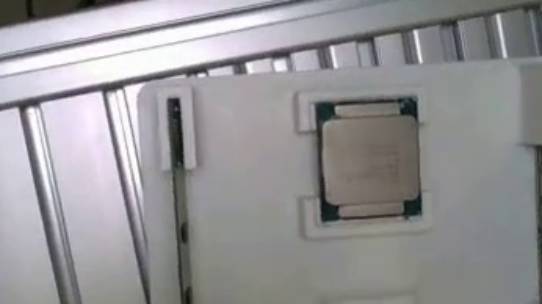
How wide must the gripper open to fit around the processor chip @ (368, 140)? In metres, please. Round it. 0.04 m.
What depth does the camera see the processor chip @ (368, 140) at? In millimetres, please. 269 mm.
